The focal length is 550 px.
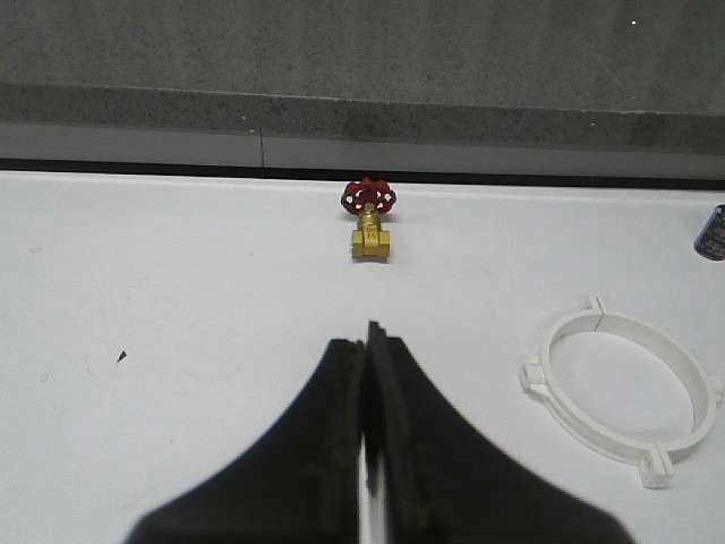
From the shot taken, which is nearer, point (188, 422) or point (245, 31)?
point (188, 422)

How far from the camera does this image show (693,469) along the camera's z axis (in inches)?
14.52

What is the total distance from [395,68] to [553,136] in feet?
0.576

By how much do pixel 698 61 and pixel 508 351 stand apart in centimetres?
44.7

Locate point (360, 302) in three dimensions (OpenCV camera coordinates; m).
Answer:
(-0.002, 0.046, 0.466)

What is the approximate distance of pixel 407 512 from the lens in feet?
0.207

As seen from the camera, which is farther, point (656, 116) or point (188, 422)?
point (656, 116)

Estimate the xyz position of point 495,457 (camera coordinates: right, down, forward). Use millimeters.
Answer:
(17, 27, 73)

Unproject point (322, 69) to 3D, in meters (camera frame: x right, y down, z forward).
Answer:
(-0.042, -0.182, 0.572)

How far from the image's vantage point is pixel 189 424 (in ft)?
1.222

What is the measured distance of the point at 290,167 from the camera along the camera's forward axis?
23.17 inches

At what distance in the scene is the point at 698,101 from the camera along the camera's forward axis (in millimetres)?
561

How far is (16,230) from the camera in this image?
1.656 feet

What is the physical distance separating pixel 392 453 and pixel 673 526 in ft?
1.152

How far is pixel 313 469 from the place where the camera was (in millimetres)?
69

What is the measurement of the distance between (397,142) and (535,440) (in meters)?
0.313

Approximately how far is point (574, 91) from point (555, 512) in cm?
56.7

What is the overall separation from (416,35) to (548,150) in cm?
18.4

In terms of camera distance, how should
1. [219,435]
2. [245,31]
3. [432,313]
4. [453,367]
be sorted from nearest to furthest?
[219,435] < [453,367] < [432,313] < [245,31]

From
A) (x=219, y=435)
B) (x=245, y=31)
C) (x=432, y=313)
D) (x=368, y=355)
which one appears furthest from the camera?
(x=245, y=31)

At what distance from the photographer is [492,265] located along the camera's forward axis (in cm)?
50.7

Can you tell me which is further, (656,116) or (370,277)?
(656,116)

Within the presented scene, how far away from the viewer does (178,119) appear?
53.7cm
